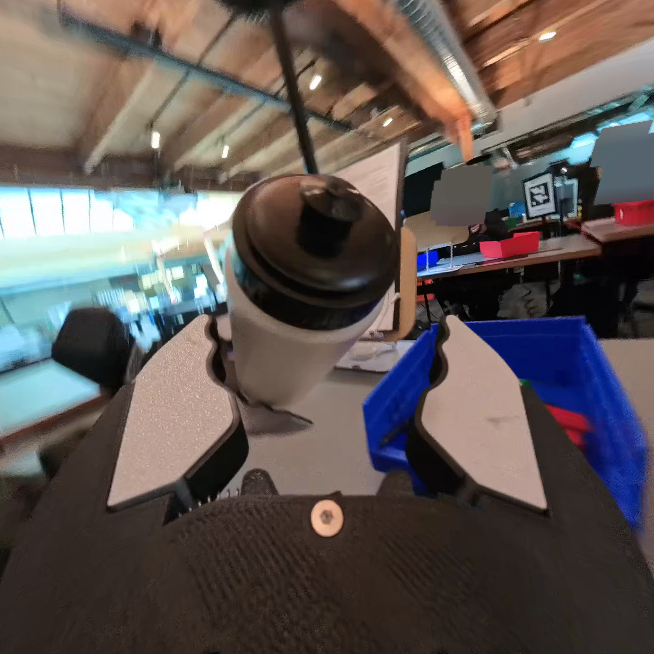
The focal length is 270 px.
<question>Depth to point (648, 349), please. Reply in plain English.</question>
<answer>Point (648, 349) has a depth from the camera of 45.1 cm.</answer>
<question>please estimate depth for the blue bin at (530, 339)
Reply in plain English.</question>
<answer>The camera sees the blue bin at (530, 339) at a depth of 42.7 cm.</answer>
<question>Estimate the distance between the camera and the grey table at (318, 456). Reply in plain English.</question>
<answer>Seen from the camera, the grey table at (318, 456) lies at a depth of 39.1 cm.</answer>
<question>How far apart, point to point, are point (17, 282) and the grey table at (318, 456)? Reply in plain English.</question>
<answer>The actual distance between point (17, 282) and the grey table at (318, 456) is close to 684.0 cm.</answer>
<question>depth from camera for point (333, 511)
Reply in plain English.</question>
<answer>The image puts point (333, 511) at a depth of 5.2 cm.</answer>
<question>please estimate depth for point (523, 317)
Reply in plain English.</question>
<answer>The image puts point (523, 317) at a depth of 228.9 cm.</answer>
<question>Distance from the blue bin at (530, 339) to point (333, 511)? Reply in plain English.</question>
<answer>The real-world distance between point (333, 511) and the blue bin at (530, 339) is approximately 49.0 cm.</answer>
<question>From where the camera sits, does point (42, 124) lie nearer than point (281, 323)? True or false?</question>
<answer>false</answer>
